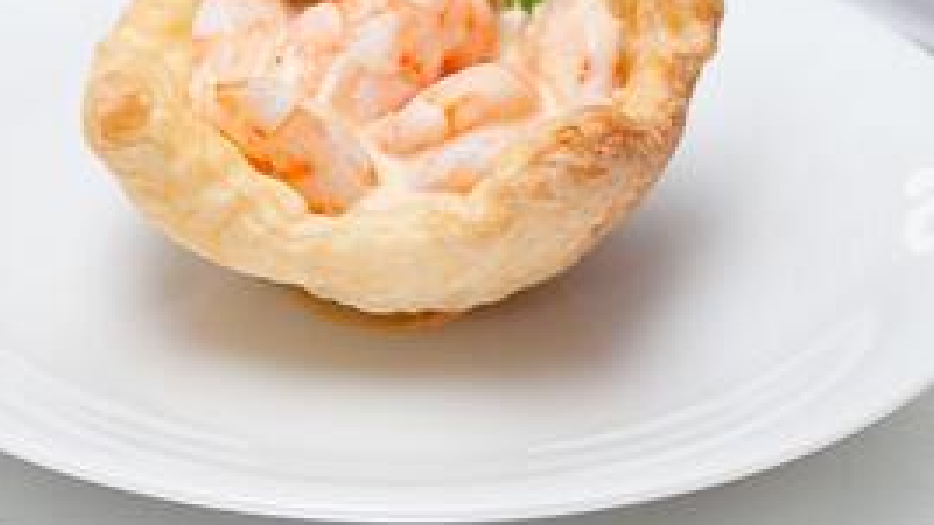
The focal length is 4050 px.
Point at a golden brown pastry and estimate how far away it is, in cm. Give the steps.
Location: (400, 78)
Edges: (92, 85), (701, 64)
Size in pixels = sqrt((701 - 92)^2 + (85 - 64)^2) = 609 px
Actual size: about 9.1 cm
Distance from the camera = focal length * actual size / size in pixels = 4050 * 9.1 / 609 = 60.5 cm
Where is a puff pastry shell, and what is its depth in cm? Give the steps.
Location: (428, 225)
Edges: (127, 183), (715, 43)
Size in pixels = sqrt((715 - 127)^2 + (183 - 43)^2) = 604 px
Actual size: about 8.7 cm
Distance from the camera = focal length * actual size / size in pixels = 4050 * 8.7 / 604 = 58.3 cm
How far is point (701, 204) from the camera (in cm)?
62.8
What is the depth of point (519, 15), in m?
0.63
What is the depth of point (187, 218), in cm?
58.9
